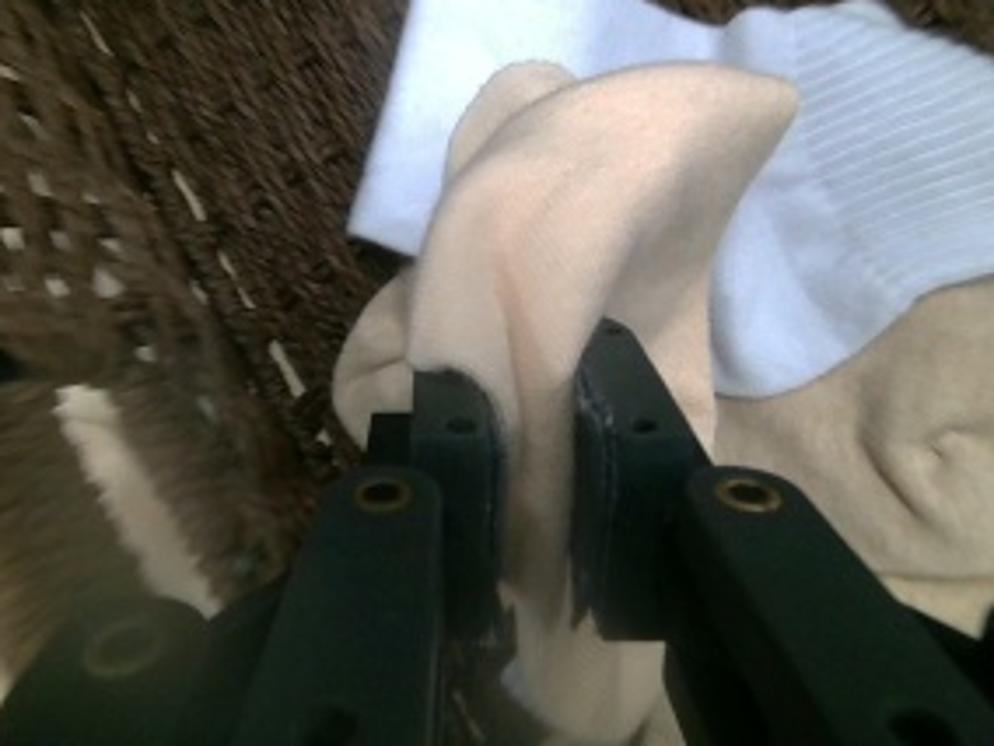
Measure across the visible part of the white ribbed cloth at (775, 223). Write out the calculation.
Real size ≈ 8.6 cm
Edge pixels: (728, 389), (838, 9)
Apparent size = √((838 - 728)² + (389 - 9)²) = 396 px
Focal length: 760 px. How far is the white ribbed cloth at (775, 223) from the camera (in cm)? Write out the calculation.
Depth = focal length · real size / apparent size = 760 · 8.6 / 396 = 16.5 cm
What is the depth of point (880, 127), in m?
0.16
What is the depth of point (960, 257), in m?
0.16
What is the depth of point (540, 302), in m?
0.10
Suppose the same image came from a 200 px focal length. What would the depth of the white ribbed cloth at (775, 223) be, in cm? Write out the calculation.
Depth = focal length · real size / apparent size = 200 · 8.6 / 396 = 4.3 cm
